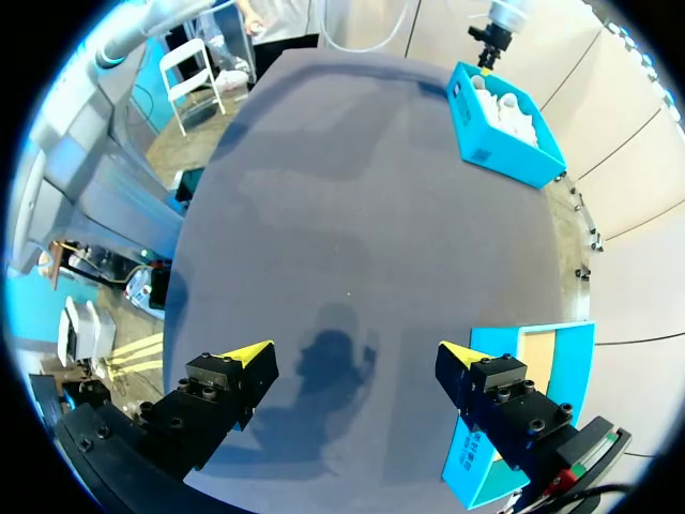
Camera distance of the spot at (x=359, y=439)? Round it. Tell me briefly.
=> Looks like 33 cm.
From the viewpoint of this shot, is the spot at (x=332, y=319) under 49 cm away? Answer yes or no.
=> yes
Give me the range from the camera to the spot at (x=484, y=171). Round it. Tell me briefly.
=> 49 cm or so.
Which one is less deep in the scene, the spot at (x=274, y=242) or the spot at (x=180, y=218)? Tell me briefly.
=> The spot at (x=274, y=242) is nearer.
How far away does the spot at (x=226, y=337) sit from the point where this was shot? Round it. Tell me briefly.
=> 36 cm, roughly.
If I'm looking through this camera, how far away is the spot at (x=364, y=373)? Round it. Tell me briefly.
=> Estimated at 36 cm.
